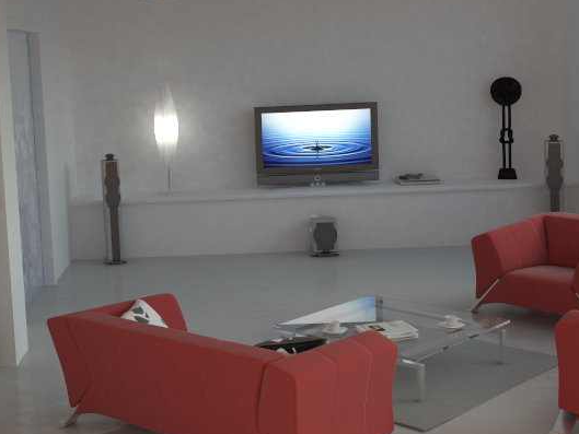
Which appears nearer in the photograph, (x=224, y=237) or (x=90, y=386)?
(x=90, y=386)

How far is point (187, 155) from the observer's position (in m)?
11.0

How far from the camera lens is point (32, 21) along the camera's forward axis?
8.78 meters

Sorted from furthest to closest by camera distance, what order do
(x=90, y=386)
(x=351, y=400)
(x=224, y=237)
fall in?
(x=224, y=237) → (x=90, y=386) → (x=351, y=400)

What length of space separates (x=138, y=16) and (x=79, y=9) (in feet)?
2.22

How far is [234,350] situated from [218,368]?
0.41ft

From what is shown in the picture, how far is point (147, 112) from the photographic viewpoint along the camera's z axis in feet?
35.9

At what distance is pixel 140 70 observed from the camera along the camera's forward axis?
35.6ft

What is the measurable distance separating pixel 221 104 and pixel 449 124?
101 inches

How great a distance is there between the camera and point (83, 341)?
17.7ft

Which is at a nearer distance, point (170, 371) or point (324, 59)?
point (170, 371)

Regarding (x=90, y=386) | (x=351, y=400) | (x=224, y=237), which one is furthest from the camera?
(x=224, y=237)

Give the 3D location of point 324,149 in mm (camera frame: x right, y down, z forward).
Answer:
(384, -757, 10881)

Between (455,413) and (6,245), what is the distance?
128 inches

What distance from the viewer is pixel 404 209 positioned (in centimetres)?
1068

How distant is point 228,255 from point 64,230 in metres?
1.80

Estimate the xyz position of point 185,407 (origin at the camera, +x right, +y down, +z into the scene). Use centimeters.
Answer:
(-54, 98, 504)

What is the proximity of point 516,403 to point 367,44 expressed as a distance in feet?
18.9

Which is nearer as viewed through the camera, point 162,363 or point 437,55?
point 162,363

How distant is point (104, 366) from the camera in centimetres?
536

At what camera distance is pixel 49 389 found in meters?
6.42

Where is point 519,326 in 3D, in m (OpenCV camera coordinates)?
(1.74, 0.83, 7.70)

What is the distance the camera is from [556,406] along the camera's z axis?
19.8 feet
